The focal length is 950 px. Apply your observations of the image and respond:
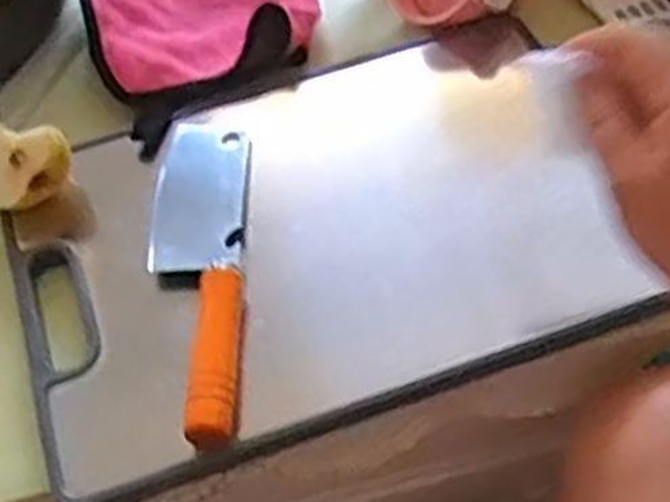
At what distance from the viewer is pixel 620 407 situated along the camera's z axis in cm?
48.7

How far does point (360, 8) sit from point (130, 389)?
1.088ft

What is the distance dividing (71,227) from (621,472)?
352 mm

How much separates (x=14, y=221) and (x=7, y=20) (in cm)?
17.6

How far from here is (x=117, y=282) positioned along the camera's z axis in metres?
0.539

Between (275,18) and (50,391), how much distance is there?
0.282 m

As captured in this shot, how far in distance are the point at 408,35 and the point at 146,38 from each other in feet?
0.571

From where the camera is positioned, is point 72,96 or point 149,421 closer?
point 149,421

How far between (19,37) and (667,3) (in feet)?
1.449

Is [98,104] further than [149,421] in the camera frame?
Yes

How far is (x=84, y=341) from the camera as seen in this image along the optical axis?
0.513 m

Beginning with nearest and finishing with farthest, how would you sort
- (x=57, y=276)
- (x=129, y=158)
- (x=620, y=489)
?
(x=620, y=489)
(x=57, y=276)
(x=129, y=158)

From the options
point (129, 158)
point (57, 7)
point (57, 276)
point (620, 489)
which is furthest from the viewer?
point (57, 7)

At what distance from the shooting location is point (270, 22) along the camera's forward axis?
622 mm

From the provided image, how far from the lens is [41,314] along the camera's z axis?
0.530 m

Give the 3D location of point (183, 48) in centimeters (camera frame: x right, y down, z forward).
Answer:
(-9.9, -13.2, 62.4)

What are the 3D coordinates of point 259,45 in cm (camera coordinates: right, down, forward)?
(-4.9, -13.4, 62.4)

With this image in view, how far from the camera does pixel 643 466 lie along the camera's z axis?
0.454 metres

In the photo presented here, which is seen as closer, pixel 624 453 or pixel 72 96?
pixel 624 453

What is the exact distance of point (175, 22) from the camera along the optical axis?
642mm

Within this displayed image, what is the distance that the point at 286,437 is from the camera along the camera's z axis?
475mm

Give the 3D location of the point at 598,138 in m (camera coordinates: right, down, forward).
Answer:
(0.111, -0.047, 0.401)

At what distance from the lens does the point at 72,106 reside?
2.040 feet
